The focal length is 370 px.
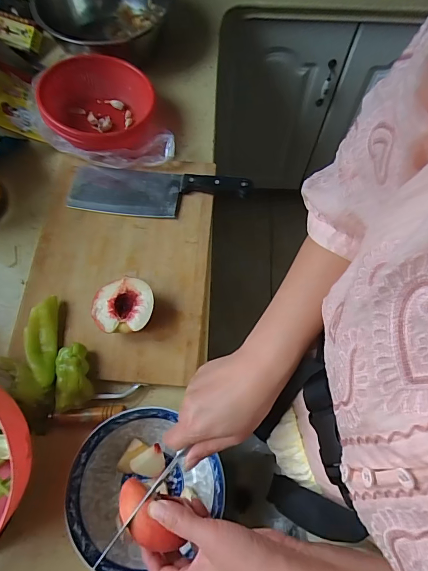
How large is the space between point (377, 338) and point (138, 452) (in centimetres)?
34.7

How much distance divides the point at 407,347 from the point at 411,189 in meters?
0.09

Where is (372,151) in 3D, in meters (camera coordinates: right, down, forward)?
(0.107, -0.090, 0.251)

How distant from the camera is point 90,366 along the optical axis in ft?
1.59

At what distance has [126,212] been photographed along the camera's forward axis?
0.55 m

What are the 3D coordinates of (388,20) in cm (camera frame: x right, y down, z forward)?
(35.2, -53.5, 75.1)

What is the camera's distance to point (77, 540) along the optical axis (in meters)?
0.39

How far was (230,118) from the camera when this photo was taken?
1096 mm

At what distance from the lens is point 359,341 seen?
0.664 feet

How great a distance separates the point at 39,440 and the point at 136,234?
0.30 meters

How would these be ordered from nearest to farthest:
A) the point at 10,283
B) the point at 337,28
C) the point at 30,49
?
the point at 10,283 → the point at 30,49 → the point at 337,28

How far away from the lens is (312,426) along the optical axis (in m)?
0.32

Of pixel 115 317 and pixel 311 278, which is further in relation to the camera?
pixel 115 317

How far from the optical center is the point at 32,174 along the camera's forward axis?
59.0 centimetres

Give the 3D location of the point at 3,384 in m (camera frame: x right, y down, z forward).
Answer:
(-0.271, 0.128, 0.481)

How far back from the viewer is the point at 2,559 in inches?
16.44

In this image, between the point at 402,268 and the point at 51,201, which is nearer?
the point at 402,268

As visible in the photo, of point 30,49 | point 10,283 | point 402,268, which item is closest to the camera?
point 402,268

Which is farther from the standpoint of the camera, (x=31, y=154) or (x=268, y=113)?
(x=268, y=113)

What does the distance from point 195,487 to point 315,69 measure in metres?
0.93

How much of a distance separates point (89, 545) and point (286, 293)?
337mm

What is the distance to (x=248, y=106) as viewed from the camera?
104.9 centimetres
